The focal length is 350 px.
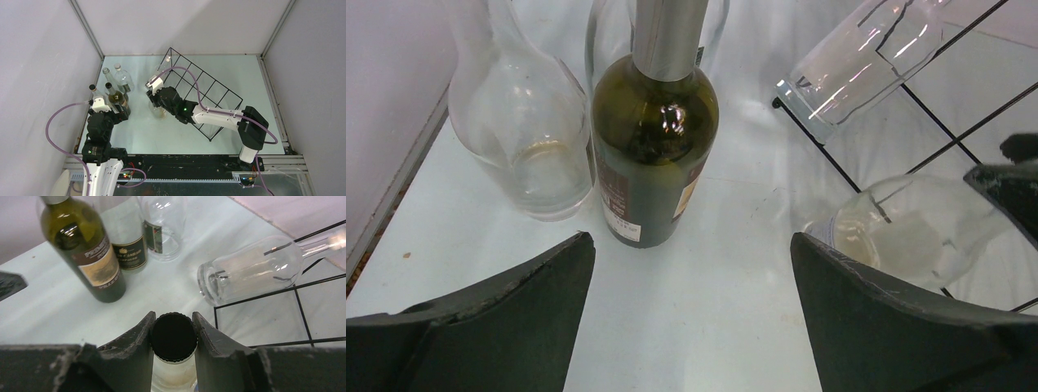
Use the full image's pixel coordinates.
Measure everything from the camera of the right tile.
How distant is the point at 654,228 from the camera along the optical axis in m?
0.289

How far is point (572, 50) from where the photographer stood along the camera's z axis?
0.435 meters

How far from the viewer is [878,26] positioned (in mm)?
359

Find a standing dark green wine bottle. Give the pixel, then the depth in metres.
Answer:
[652, 139], 0.179 metres

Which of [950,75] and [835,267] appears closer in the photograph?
[835,267]

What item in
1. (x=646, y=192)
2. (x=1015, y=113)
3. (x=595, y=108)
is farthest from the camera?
(x=1015, y=113)

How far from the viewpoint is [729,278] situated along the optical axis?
0.357 metres

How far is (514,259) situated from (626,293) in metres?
0.110

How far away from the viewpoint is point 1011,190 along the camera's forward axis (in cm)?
17.2

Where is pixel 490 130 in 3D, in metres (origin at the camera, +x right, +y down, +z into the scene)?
(-0.130, -0.043, 0.223)

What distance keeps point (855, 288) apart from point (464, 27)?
0.659 feet

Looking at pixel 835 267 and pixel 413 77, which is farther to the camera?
pixel 413 77

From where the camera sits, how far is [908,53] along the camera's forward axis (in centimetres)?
35.1

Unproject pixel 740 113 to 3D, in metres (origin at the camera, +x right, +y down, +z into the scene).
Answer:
(0.058, -0.104, 0.441)

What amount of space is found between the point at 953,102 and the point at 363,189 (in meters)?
0.754

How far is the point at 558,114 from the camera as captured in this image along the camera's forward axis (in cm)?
24.0

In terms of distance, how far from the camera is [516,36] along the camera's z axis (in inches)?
7.44

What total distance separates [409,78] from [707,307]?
0.393m
